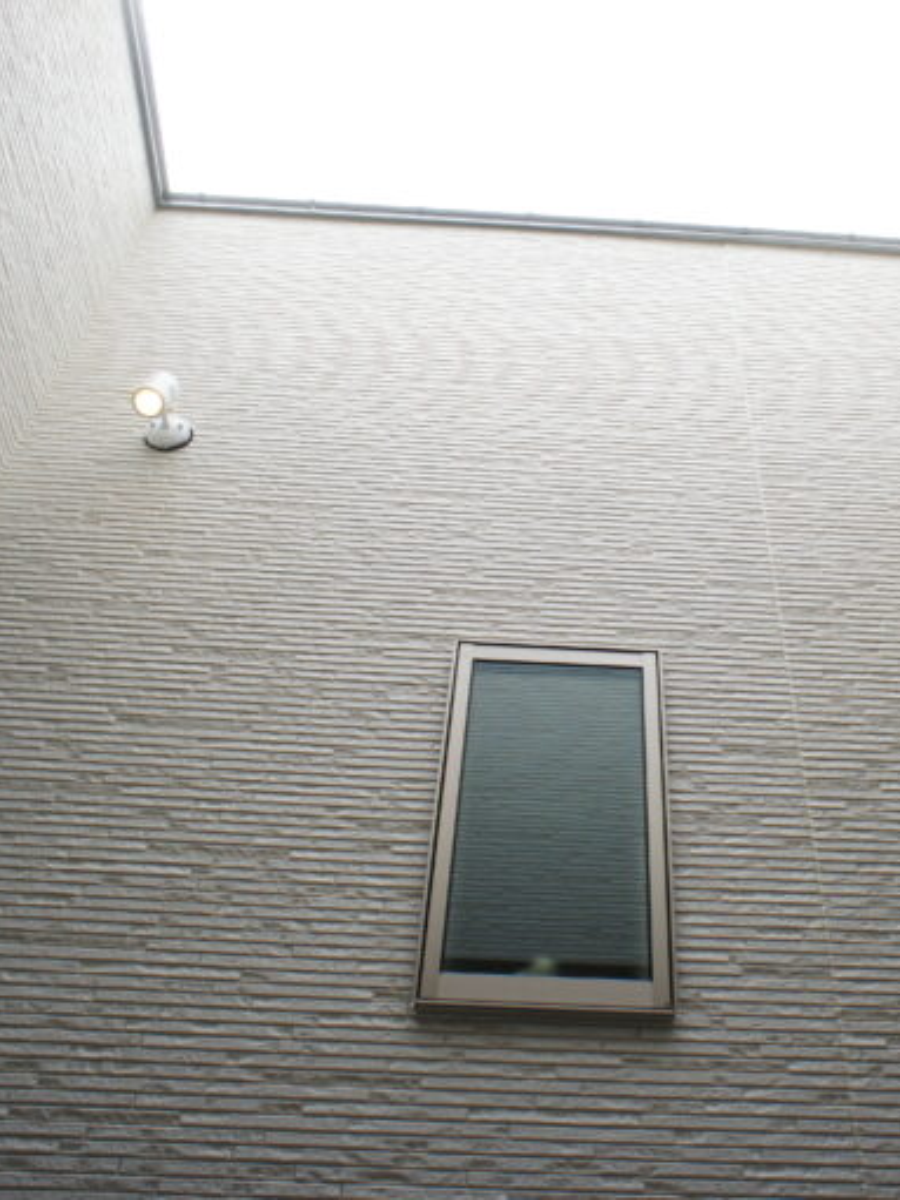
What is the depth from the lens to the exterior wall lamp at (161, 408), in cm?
279.2
